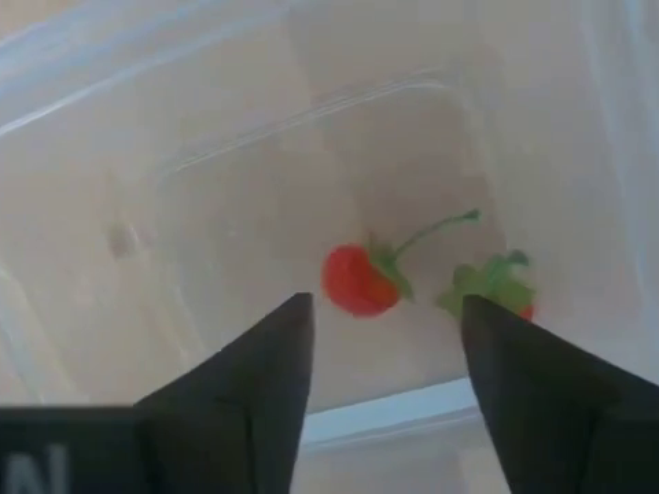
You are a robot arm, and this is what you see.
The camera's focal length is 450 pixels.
> Would pushing the red strawberry at [367, 286] to the left, as seen from the camera, move it toward the green stem at [472, 214]?
no
> Compared with panning left, does panning the camera right carry more or less chance of the green stem at [472, 214] blocking the middle of the view?
more
